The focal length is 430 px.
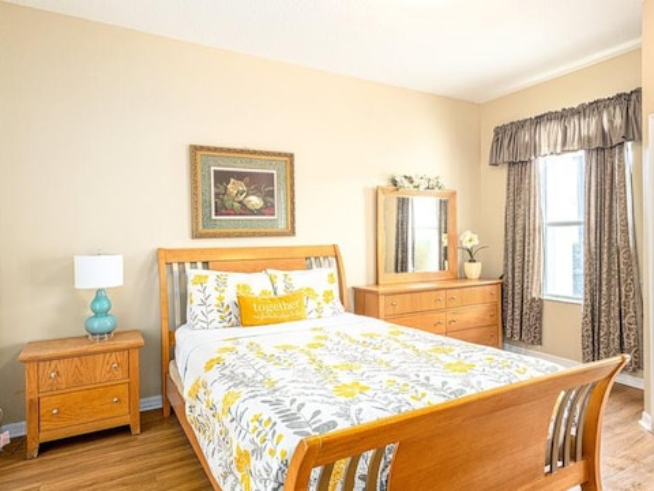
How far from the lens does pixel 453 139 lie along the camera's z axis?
496cm

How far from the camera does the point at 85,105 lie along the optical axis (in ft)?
10.2

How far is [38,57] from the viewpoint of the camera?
2955mm

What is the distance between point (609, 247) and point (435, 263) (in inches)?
63.1

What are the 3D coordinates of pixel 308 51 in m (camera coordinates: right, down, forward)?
(-0.16, -1.65, 3.66)

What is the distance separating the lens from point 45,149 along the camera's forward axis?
2982 millimetres

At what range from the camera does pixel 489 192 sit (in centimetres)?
502

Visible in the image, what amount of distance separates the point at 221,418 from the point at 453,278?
3534 millimetres

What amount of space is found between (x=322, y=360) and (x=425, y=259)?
2674 mm

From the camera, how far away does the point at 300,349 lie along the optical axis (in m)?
2.47

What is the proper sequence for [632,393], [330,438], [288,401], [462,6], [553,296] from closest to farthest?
[330,438] < [288,401] < [462,6] < [632,393] < [553,296]

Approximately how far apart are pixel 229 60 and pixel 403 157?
79.6 inches

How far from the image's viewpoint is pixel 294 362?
2219mm

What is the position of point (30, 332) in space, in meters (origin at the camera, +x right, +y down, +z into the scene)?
(-2.05, 0.60, 2.94)

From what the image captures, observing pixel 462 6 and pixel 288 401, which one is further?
pixel 462 6

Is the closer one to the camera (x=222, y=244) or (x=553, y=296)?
(x=222, y=244)

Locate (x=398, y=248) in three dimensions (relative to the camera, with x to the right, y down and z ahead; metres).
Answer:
(0.74, 0.04, 4.49)

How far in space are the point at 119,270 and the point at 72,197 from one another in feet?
2.31

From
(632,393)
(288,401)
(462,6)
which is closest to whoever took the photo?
(288,401)

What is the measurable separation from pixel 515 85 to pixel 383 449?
4382mm

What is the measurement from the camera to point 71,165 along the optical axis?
306 cm

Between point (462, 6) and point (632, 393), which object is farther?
point (632, 393)

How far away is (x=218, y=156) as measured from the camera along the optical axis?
3.56m
